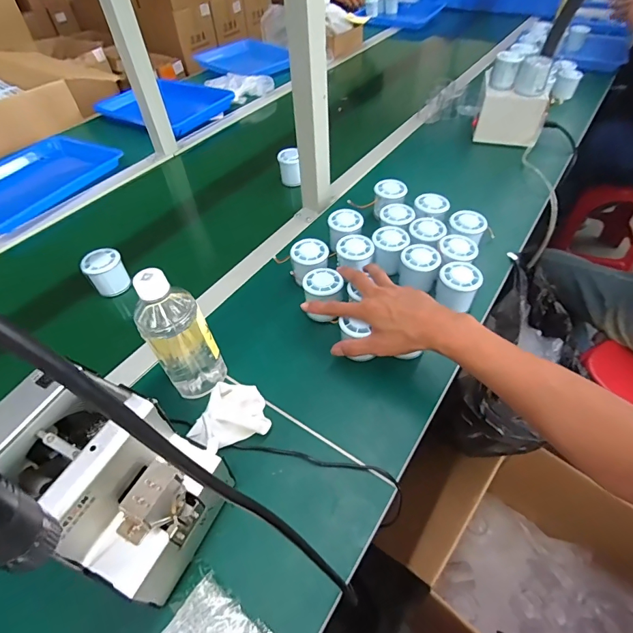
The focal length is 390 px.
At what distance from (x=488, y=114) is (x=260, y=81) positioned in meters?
0.655

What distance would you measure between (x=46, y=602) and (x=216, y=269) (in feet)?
2.701

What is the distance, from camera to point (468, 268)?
547mm

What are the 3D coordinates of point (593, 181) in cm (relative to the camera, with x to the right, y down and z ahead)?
(96.2, -47.0, 134.5)

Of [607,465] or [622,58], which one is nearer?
[607,465]

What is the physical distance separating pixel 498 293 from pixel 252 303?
38.6 centimetres

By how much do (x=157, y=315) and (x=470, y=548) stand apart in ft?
3.230

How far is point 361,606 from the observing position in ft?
3.117

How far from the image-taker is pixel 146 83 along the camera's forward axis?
2.671 feet

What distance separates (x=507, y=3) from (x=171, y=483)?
2108 millimetres

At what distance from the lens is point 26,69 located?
127.7cm

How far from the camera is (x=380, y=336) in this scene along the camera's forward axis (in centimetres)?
45.7

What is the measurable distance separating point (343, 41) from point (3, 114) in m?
1.061

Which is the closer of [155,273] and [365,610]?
[155,273]

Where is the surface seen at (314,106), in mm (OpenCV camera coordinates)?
(-4, -326, 599)

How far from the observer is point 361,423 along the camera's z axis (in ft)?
1.619

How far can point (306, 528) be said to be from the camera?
15.86 inches

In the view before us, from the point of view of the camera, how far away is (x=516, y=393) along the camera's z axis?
0.389 metres

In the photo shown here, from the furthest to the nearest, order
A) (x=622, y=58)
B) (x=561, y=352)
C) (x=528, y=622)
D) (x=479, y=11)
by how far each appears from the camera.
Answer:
1. (x=479, y=11)
2. (x=622, y=58)
3. (x=528, y=622)
4. (x=561, y=352)

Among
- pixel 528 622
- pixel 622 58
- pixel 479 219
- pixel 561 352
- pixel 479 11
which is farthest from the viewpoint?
pixel 479 11

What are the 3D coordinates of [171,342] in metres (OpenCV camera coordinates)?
(-0.160, 0.029, 0.429)

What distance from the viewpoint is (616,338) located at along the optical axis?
2.742 feet
